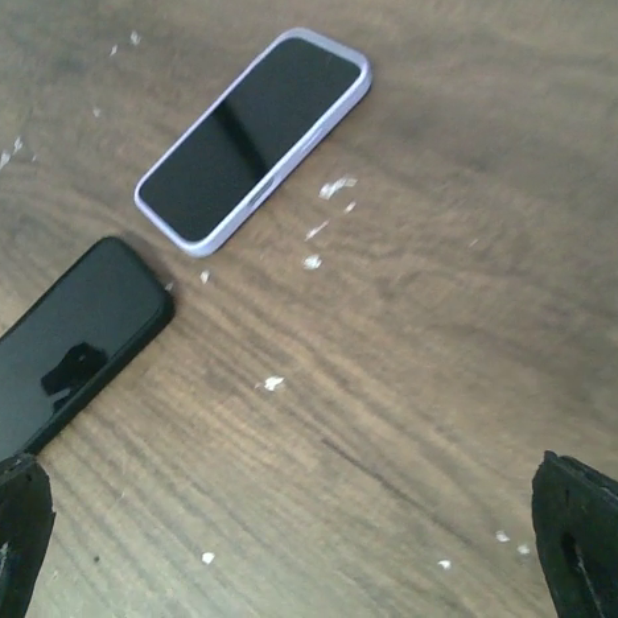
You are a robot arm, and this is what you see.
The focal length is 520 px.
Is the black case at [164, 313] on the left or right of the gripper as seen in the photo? left
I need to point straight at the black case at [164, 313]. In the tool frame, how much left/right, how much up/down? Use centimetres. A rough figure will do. 7 centimeters left, 5 centimeters down
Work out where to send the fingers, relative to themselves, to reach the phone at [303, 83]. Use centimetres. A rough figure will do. 1 centimeter right, 6 centimeters up, 26 centimeters forward
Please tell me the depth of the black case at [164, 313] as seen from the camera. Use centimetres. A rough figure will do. about 28 centimeters
